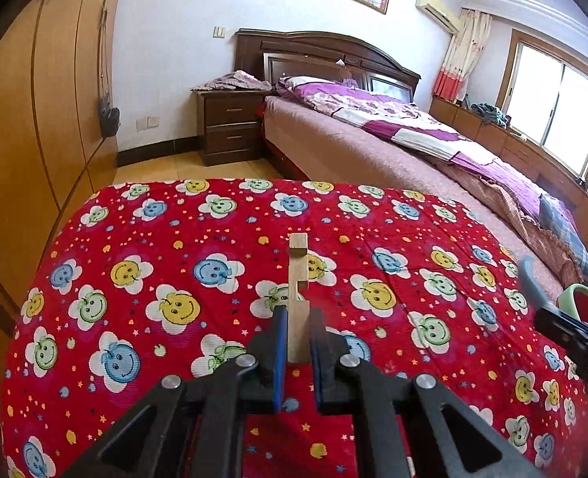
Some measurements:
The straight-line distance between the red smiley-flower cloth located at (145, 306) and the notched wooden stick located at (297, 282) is 0.107 metres.
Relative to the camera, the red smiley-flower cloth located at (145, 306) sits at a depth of 0.141 metres.
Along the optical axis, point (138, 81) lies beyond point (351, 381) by 1.106 metres.
